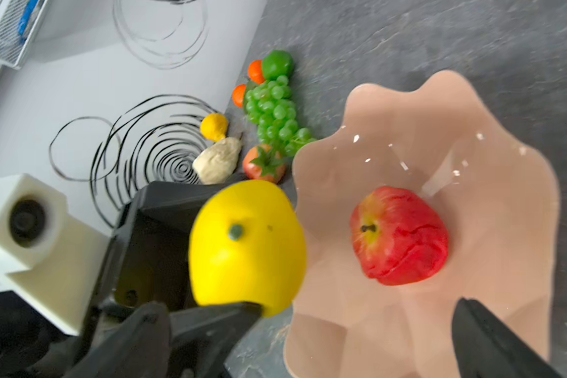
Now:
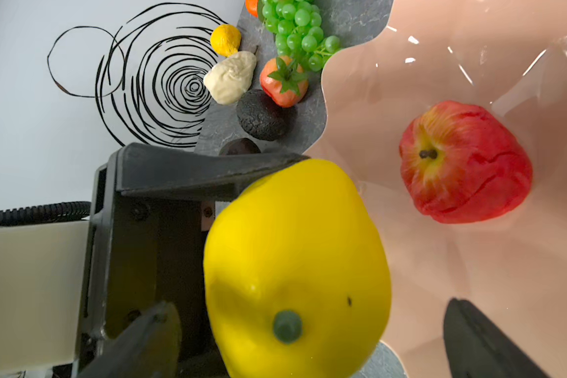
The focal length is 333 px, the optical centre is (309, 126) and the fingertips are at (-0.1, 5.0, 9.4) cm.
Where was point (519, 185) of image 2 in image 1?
[438, 251]
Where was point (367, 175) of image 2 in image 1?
[327, 241]
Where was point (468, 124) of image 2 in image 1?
[395, 205]
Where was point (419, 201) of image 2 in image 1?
[365, 267]
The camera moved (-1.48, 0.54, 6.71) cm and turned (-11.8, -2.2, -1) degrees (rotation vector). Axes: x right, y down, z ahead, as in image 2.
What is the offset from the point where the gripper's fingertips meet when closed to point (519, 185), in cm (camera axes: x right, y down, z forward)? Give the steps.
Match in image 1: (438, 251)
Lens distortion: small
With the camera's turn undone = (438, 251) rotated by (11.8, 2.2, 1) degrees = (444, 181)
Parallax in x = 444 - 519 = -75 px
Pixels from centre = 444 - 309 = 135 px
Depth = (focal length · move right - pixels from centre · move ahead) / parallax = (333 · (-1.48) - 135 · 6.71) / (-75) = (-492.84 - 905.85) / (-75) = -1398.69 / (-75) = 18.6 cm
Right of the camera ≈ 11.7 cm
Down from the camera ≈ 3.1 cm
From the fingertips = (right, down, depth) - fingertips = (11.7, 3.1, 18.6) - (-0.1, 5.0, 9.4) = (11.8, -1.9, 9.2) cm
Would closing now pinch that exact spot? no
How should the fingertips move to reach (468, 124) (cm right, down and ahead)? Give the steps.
Match in image 1: (395, 205)
Lens distortion: small
With the camera's turn undone = (395, 205) rotated by (11.8, 2.2, 1) degrees = (405, 137)
Parallax in x = 405 - 468 = -63 px
Pixels from centre = 405 - 309 = 96 px
Depth = (focal length · move right - pixels from centre · move ahead) / parallax = (333 · (-1.48) - 96 · 6.71) / (-63) = (-492.84 - 644.16) / (-63) = -1137 / (-63) = 18.0 cm
Right of the camera = (x - centre x) · depth / focal length = (468 - 309) · 18.0 / 333 = 8.6 cm
Down from the camera = (y - centre y) · depth / focal length = (124 - 126) · 18.0 / 333 = -0.1 cm
From the fingertips = (right, down, depth) - fingertips = (8.6, -0.1, 18.0) - (-0.1, 5.0, 9.4) = (8.7, -5.1, 8.6) cm
Would closing now pinch that exact spot? no
